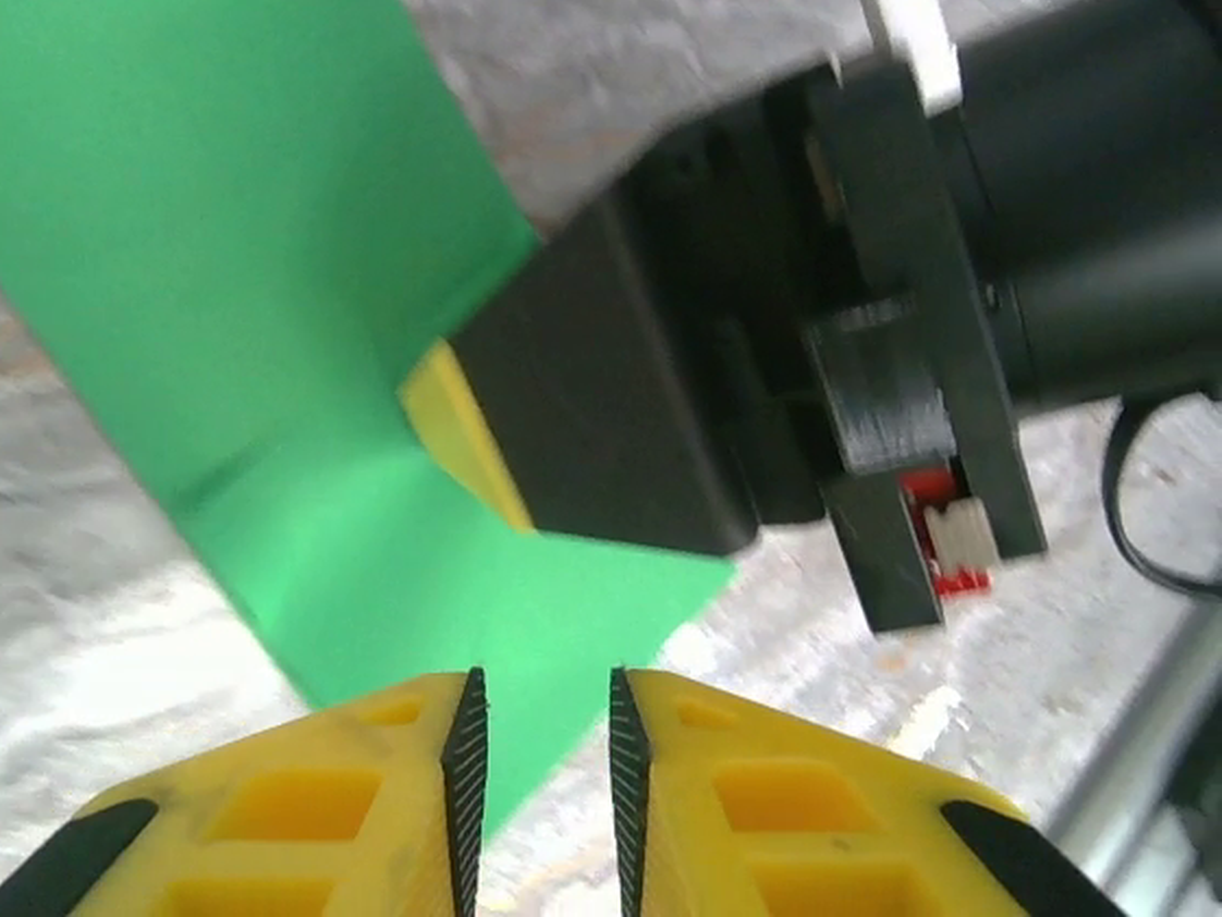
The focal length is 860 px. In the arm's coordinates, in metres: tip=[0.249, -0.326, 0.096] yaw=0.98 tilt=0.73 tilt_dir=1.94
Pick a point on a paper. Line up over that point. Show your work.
Paper: at (223, 199)
Going straight down, the gripper lands at: (354, 624)
Gap right in the picture ~ -0.029 m
Gap up in the picture ~ 0.079 m
Picture right, in the arm's axes = (cos(yaw), sin(yaw)) = (cos(0.98), sin(0.98)) = (0.557, 0.830)
Picture up, in the arm's axes = (-sin(yaw), cos(yaw)) = (-0.830, 0.557)
Move = gap right * picture right + gap up * picture up = -0.029 * (0.557, 0.830) + 0.079 * (-0.830, 0.557) = (-0.082, 0.020) m
Goal = tip + move = (0.249, -0.326) + (-0.082, 0.020) = (0.167, -0.306) m
Length of the move = sqrt((-0.082)**2 + 0.020**2) = 0.084 m
Lined up before the move (within 0.02 m)? 0.084 >= 0.02, so no
